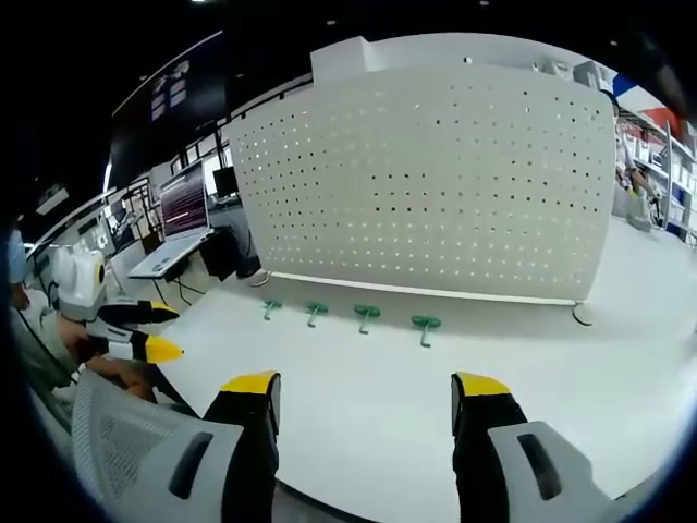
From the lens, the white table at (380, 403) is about 9.1 inches away.
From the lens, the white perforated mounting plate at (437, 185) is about 11.8 inches away.
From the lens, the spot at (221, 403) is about 2.6 inches away.
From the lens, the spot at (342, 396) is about 9.7 inches away.
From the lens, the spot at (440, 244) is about 13.5 inches away.
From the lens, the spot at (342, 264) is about 17.2 inches away.
